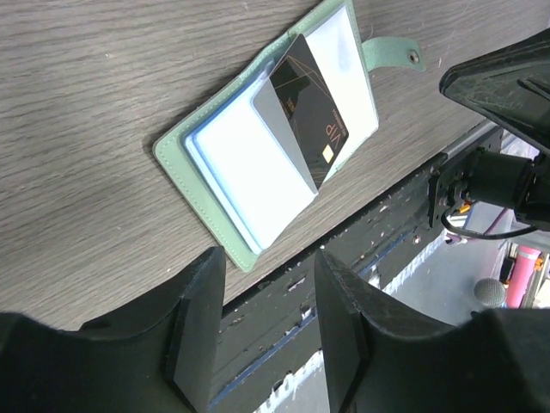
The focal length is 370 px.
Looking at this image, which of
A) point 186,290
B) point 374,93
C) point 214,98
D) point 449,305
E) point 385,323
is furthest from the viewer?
point 449,305

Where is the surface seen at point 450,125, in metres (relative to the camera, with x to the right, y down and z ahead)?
(0.193, -0.089, 0.405)

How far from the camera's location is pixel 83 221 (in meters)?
0.160

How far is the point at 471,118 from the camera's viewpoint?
0.442m

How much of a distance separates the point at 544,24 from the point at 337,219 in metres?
0.497

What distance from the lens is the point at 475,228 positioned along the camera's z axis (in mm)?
554

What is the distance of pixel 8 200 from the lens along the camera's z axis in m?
0.139

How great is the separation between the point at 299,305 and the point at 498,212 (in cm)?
39.5

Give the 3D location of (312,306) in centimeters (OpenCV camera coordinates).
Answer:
(3.1, 8.4, 31.1)

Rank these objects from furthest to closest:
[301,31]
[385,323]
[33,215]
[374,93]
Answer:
1. [374,93]
2. [301,31]
3. [33,215]
4. [385,323]

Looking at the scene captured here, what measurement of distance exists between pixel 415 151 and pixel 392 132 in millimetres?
56

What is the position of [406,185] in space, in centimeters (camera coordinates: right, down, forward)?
(13.2, -2.1, 37.1)

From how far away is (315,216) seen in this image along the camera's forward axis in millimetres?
280

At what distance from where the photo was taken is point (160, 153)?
0.170m

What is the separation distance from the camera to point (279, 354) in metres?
0.295

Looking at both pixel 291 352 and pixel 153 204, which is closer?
pixel 153 204

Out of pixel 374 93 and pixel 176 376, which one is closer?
pixel 176 376

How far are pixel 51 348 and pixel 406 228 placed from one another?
0.395 meters

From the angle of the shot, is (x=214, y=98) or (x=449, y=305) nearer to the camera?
(x=214, y=98)

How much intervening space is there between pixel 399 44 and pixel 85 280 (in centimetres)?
27.0

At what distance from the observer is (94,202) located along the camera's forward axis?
0.529 ft

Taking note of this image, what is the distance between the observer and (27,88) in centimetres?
13.3

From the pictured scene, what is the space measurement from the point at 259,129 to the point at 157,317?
0.139 metres
